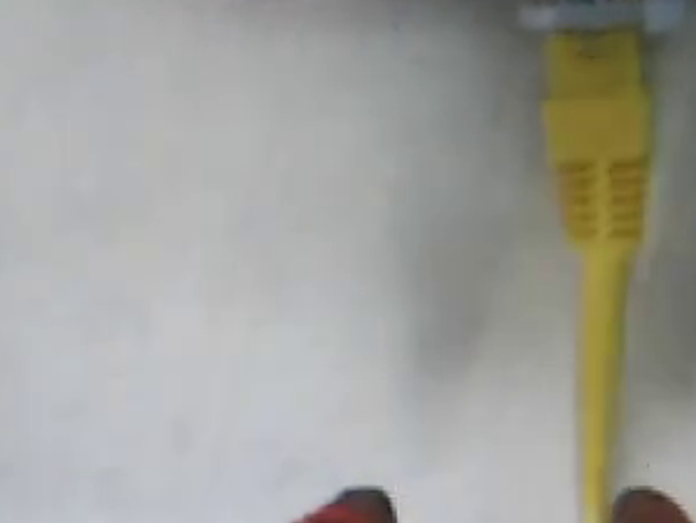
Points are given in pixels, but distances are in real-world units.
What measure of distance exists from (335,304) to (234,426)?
0.021 meters

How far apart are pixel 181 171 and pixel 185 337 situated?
21 millimetres

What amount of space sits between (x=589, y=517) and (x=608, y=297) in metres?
0.029

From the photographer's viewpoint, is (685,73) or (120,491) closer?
(685,73)

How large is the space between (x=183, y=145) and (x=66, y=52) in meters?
0.017

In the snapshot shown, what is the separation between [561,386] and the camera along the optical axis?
14.1 cm

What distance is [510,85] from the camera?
135 millimetres

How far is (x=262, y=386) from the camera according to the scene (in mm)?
147

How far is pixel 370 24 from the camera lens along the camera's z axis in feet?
0.444

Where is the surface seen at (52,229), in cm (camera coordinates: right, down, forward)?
(-3.5, -0.4, 14.6)

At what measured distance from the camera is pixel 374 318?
0.470 ft

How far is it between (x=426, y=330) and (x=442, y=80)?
1.21 inches

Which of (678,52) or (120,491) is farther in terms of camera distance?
(120,491)

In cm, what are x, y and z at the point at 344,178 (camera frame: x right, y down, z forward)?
(0.0, -1.0, 14.0)

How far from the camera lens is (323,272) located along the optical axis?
143 millimetres

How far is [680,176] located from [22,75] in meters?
0.079

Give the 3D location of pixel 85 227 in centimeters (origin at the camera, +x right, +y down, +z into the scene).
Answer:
(-3.2, -0.4, 14.5)

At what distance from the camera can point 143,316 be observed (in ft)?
0.483

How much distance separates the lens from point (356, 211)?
14.0cm

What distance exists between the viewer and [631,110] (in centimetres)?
12.9
